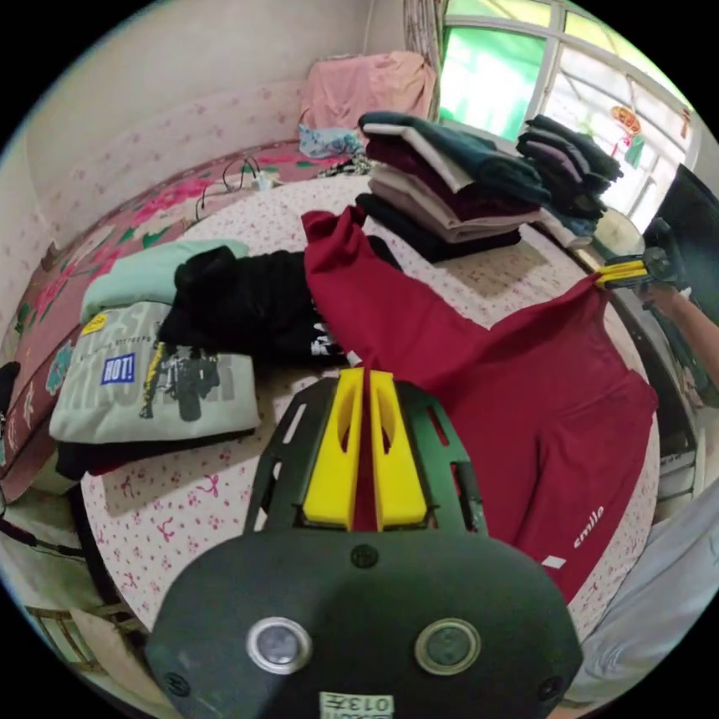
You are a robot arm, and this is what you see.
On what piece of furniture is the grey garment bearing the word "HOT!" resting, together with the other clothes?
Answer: On a round table
Camera-wise, the red long sleeve near 548,401 or the bed near 187,494, which is closer?
Answer: The bed
Depth estimate for the black garment near 247,300, please.
Answer: 19.3cm
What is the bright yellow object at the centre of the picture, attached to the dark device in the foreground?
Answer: A pair of gripper fingers
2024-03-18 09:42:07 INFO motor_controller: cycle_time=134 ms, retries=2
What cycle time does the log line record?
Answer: 134 ms
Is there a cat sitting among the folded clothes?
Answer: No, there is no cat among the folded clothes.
